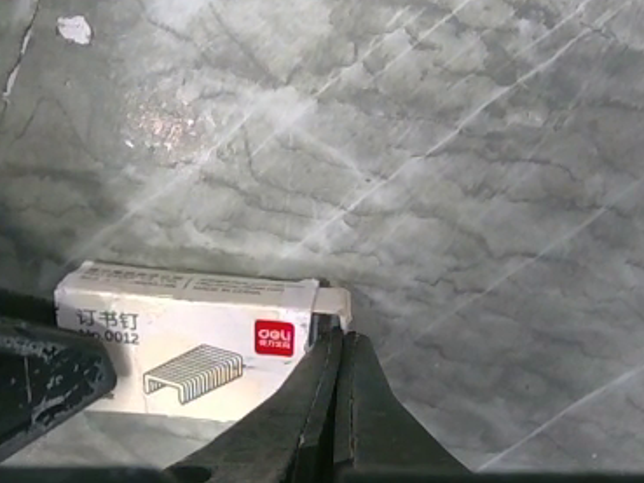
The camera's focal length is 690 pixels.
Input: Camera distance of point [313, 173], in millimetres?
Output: roughly 151 mm
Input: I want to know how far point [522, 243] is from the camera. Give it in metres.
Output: roughly 0.152 m
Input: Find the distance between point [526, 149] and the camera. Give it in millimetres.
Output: roughly 145 mm
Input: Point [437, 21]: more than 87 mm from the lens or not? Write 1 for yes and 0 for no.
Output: 1
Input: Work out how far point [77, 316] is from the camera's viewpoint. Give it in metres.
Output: roughly 0.149 m
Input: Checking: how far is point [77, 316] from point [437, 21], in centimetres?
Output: roughly 9.7 cm
